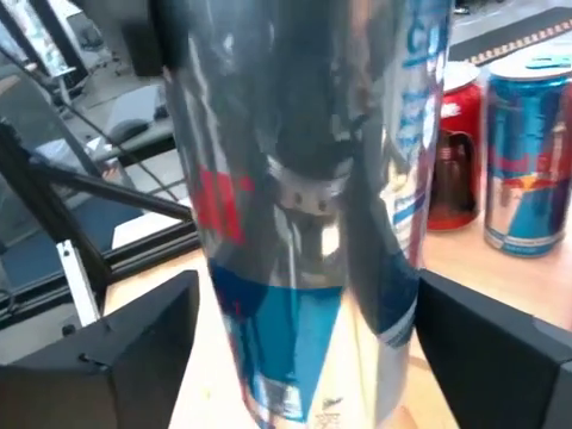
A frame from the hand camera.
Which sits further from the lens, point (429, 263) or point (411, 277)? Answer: point (429, 263)
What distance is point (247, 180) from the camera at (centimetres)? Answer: 6.0
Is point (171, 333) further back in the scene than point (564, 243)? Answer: Nope
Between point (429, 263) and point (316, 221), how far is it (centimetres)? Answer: 26.8
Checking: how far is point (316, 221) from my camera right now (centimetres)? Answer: 6.2
